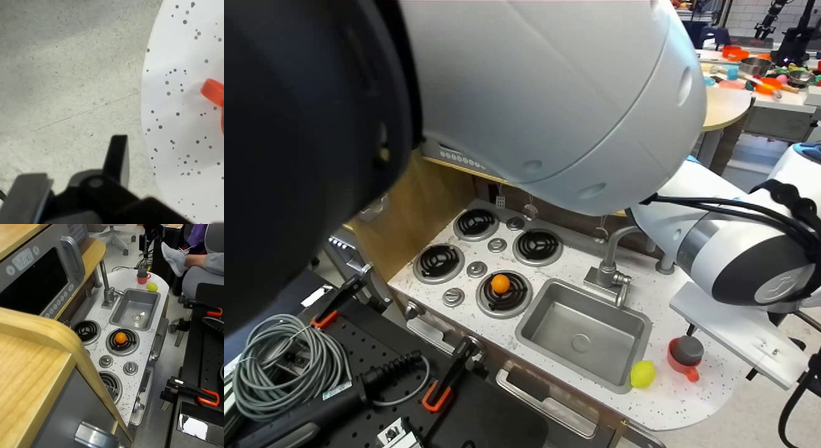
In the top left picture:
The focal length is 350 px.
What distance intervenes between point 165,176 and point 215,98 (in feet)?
0.327

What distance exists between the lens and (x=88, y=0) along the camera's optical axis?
84.7 cm

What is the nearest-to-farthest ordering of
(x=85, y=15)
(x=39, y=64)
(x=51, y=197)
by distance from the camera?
(x=51, y=197) → (x=85, y=15) → (x=39, y=64)

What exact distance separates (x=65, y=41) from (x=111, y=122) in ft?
0.780

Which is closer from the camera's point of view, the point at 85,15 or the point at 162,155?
the point at 162,155

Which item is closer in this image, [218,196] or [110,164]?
[110,164]

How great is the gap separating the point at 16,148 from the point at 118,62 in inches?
15.11

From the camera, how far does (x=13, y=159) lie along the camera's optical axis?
1.033 meters

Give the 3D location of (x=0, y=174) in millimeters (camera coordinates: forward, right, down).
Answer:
(1059, -315, 179)

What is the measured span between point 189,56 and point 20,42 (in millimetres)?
714

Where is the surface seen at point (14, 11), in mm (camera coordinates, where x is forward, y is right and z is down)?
(894, -234, -248)

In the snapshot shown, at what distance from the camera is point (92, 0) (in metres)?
0.844

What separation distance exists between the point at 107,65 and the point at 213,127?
24.27 inches

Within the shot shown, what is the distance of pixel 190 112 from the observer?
0.966ft

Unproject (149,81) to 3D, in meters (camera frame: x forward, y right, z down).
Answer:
(0.292, 0.032, -0.026)

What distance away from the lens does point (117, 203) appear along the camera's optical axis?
0.331 ft

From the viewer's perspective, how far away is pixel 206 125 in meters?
0.296

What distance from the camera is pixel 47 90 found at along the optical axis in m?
0.944

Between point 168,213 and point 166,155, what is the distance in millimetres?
223

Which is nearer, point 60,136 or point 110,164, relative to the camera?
point 110,164

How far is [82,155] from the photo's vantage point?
3.245 feet

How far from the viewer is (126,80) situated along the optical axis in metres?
0.894

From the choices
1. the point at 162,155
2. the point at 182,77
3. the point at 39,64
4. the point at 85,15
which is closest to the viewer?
the point at 182,77
